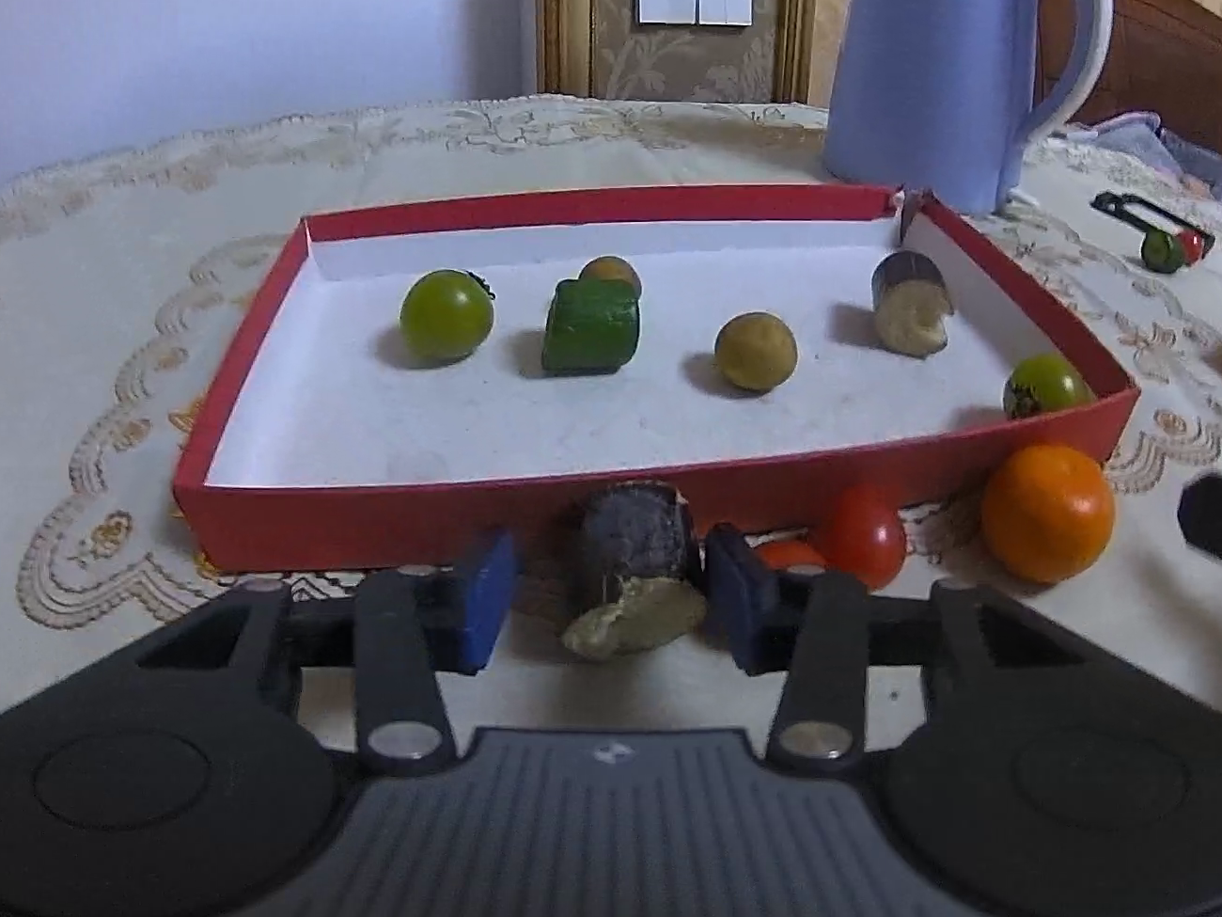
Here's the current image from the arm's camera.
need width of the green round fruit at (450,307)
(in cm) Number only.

3.4

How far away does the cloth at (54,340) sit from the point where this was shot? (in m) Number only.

0.277

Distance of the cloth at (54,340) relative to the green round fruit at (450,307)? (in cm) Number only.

23.1

